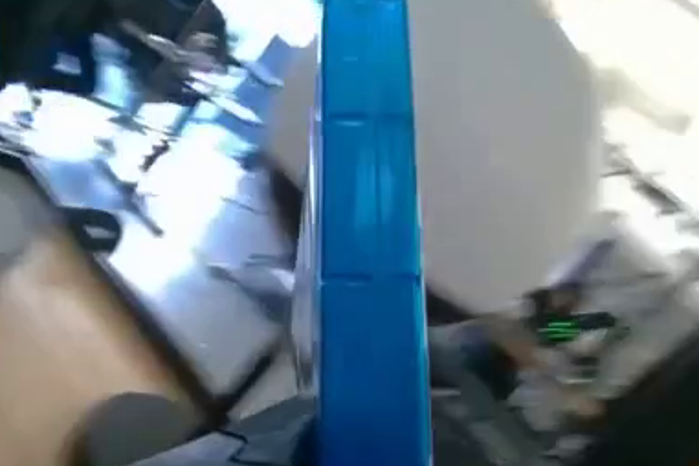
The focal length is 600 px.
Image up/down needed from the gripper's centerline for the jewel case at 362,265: up
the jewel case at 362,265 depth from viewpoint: 8.0 centimeters
